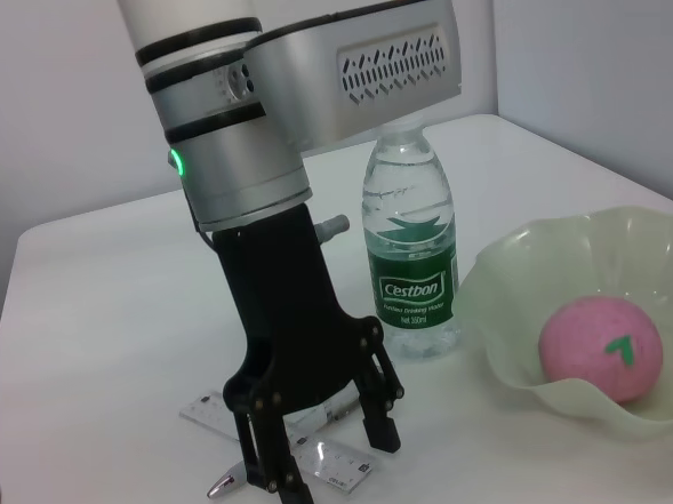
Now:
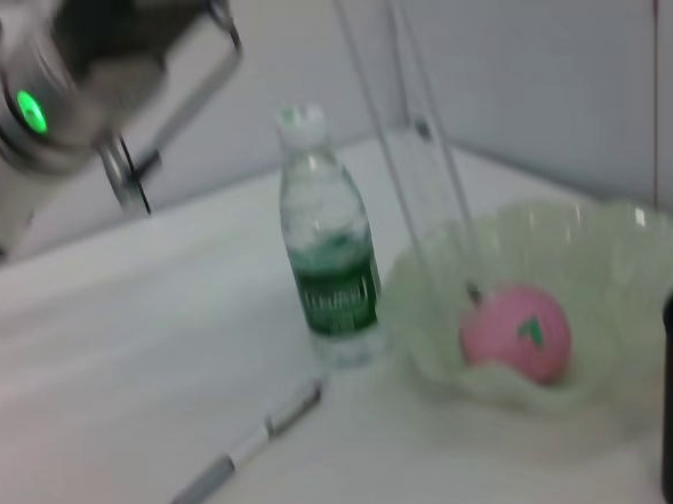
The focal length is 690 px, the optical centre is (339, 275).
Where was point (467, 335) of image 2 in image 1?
[549, 344]
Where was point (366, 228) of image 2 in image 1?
[451, 219]
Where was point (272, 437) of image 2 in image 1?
[330, 421]
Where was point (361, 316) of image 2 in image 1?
[435, 309]
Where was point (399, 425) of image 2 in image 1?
[464, 429]
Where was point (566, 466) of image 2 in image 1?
[643, 497]
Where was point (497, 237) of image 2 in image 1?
[589, 242]
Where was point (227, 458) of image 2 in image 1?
hidden
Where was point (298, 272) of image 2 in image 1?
[374, 256]
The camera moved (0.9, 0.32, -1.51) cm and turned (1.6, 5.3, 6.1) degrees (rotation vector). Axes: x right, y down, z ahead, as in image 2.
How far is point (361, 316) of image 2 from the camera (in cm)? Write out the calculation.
Same point in image 1: (435, 309)
Lens distortion: small
With the camera's turn undone = (435, 309) rotated by (-1.6, -5.3, -6.1) degrees = (375, 321)
Shift in x = 375 - 361 = 14 px
Pixels from centre = 375 - 339 = 36 px
Depth = (focal length · move right - pixels from centre · move ahead) / shift = (690 · 0.9 - 36 · (-1.51)) / 14 = (621 - (-54.36)) / 14 = 675.36 / 14 = 48.2 cm
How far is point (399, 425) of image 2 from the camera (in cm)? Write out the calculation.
Same point in image 1: (464, 429)
Lens distortion: small
With the camera's turn undone = (464, 429) rotated by (-1.6, -5.3, -6.1) degrees = (416, 436)
Shift in x = 416 - 399 = 17 px
Pixels from centre = 416 - 339 = 77 px
Depth = (focal length · move right - pixels from centre · move ahead) / shift = (690 · 0.9 - 77 · (-1.51)) / 17 = (621 - (-116.27)) / 17 = 737.27 / 17 = 43.4 cm
